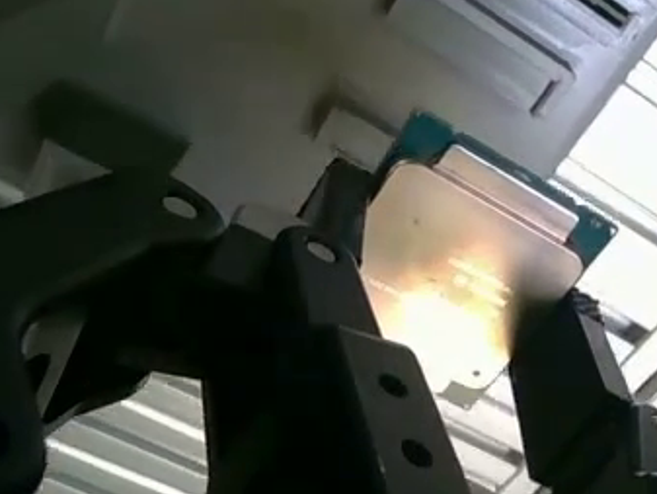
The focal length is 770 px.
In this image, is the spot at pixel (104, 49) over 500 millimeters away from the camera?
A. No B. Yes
A. No
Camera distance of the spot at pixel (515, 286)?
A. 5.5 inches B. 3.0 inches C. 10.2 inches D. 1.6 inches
A. 5.5 inches
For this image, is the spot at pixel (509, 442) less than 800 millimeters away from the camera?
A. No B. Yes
B. Yes
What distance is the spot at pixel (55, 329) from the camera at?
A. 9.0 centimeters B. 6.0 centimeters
A. 9.0 centimeters
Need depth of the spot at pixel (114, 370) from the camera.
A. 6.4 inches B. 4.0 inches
B. 4.0 inches
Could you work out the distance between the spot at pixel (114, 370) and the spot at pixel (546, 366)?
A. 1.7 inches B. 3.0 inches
B. 3.0 inches
